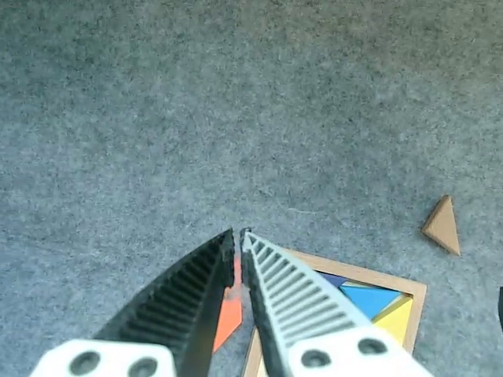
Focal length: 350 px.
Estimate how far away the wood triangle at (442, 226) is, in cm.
26.3
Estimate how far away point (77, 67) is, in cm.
26.5
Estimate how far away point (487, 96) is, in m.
0.291
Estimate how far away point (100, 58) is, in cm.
26.7
